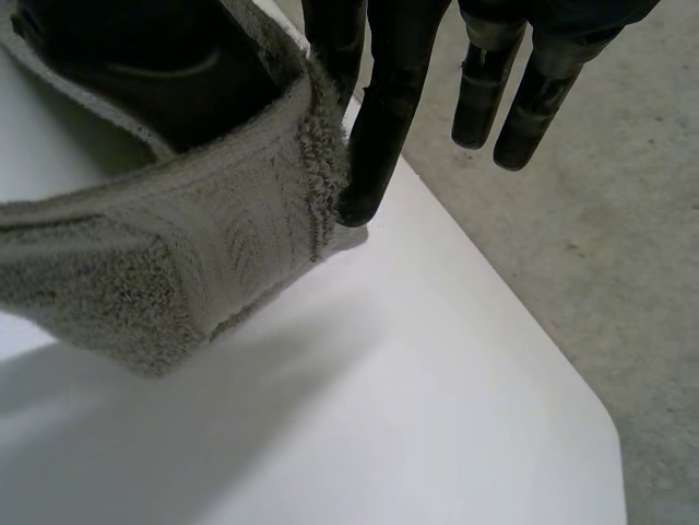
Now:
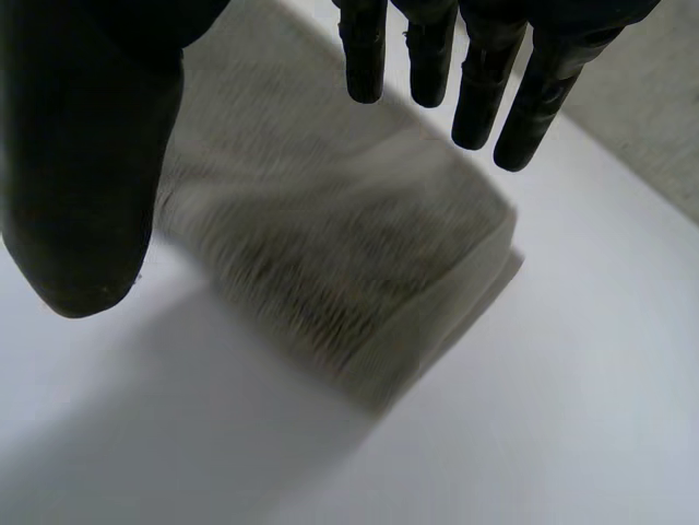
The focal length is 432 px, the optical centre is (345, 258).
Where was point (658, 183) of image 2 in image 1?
[536, 310]
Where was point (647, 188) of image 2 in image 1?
[526, 314]
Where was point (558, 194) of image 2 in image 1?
[451, 313]
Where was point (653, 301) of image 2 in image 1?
[516, 421]
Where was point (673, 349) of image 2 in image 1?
[526, 469]
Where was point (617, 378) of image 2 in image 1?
[475, 495]
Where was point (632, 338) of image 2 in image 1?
[493, 456]
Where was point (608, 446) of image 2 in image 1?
out of view
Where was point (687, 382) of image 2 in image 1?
[533, 501]
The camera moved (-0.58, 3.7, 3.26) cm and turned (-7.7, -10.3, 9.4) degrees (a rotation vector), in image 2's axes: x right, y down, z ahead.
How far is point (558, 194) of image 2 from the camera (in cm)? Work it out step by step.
In image 1: (451, 313)
Lens distortion: small
Corrected for the turn = (451, 313) rotated by (7.7, 10.3, -9.4) degrees = (540, 231)
Disparity in y = 231 - 194 = 37 px
Pixels from centre = 231 - 258 = -27 px
Depth = (focal length * move down - pixels from centre * move ahead) / disparity = (432 * 3.7 - (-27) * 3.26) / 37 = (1598.4 - (-88.02)) / 37 = 1686.42 / 37 = 45.6 cm
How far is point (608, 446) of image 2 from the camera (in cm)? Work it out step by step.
In image 1: out of view, so can't triangulate
Estimated depth ~ 30.6 cm
